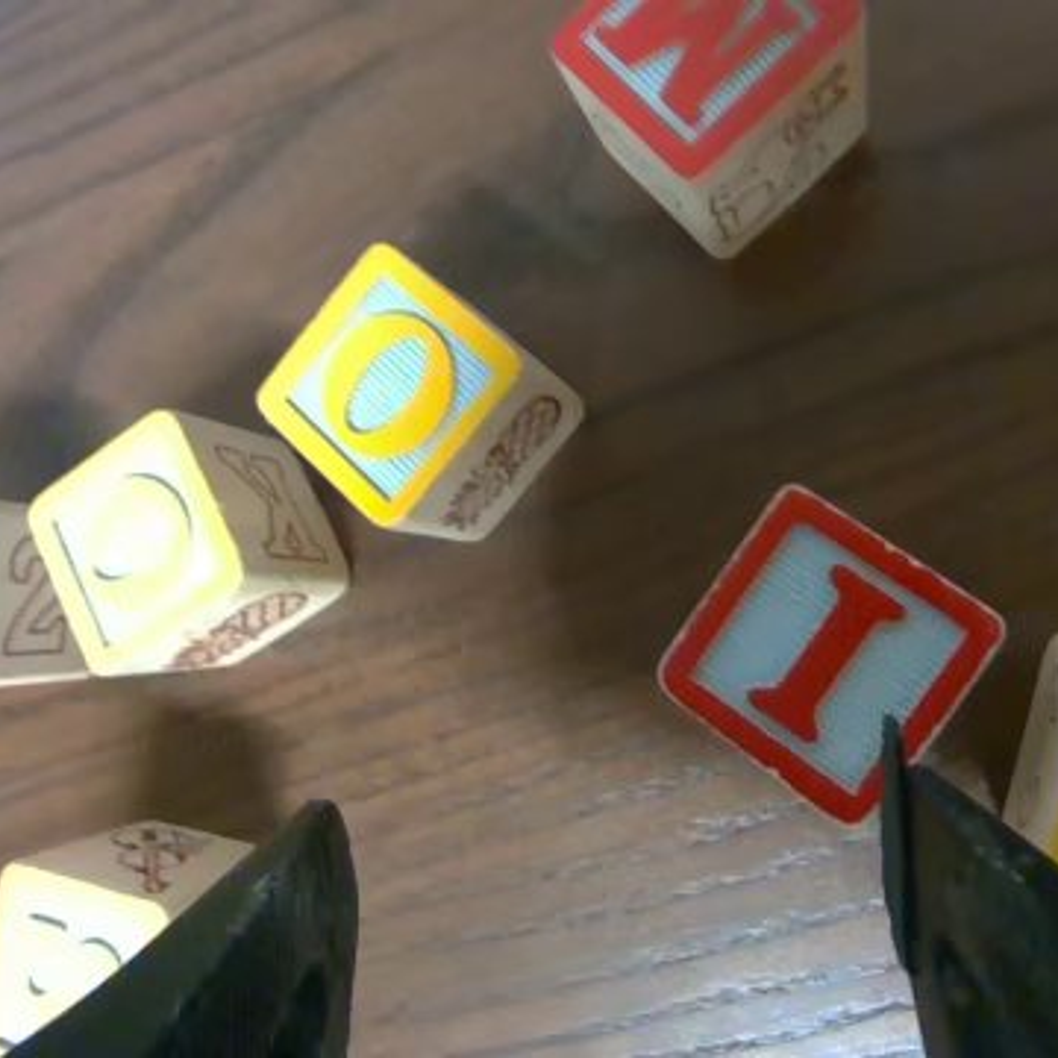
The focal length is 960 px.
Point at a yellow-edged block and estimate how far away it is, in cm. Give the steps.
Location: (409, 398)
Edge pixels: (309, 324), (520, 493)
Apparent size = sqrt((520 - 309)^2 + (493 - 324)^2) = 270 px
Actual size ≈ 3.9 cm
Distance from the camera = focal length * actual size / apparent size = 960 * 3.9 / 270 = 13.9 cm
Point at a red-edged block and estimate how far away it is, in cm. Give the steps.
Location: (833, 636)
Edge pixels: (720, 579), (937, 730)
Apparent size = sqrt((937 - 720)^2 + (730 - 579)^2) = 264 px
Actual size ≈ 2.9 cm
Distance from the camera = focal length * actual size / apparent size = 960 * 2.9 / 264 = 10.5 cm
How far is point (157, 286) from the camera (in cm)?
17.7
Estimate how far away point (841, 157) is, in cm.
14.5
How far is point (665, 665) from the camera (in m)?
0.115
